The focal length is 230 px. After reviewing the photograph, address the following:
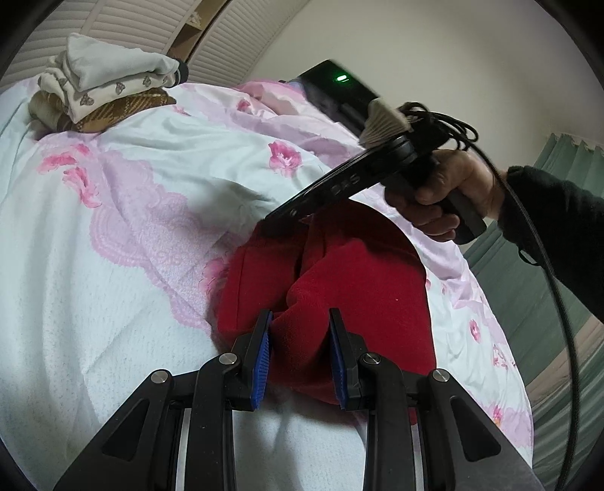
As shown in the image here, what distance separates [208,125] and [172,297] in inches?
14.42

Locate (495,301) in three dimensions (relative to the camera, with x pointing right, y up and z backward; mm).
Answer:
(1658, -376, -1416)

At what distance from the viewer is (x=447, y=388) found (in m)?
0.054

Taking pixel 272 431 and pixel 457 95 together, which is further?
pixel 457 95

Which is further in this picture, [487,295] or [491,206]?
[487,295]

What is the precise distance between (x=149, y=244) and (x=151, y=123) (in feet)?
0.820

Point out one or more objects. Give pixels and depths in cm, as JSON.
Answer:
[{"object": "floral bedsheet", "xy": [125, 234], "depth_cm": 14.1}, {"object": "red garment", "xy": [351, 280], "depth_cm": 13.3}]

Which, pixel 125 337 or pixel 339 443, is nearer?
pixel 125 337

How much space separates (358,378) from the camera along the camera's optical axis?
6.8 centimetres

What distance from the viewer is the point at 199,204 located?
0.216m

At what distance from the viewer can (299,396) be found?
0.428ft

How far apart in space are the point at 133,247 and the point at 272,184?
205 millimetres

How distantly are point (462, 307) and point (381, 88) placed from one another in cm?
210.1

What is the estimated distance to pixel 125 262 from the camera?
12.3cm

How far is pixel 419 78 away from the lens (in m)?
1.499

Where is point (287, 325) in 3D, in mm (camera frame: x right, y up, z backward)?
(-5, -30, -99)

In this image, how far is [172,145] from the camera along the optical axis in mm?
263

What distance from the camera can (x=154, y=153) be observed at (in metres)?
0.238
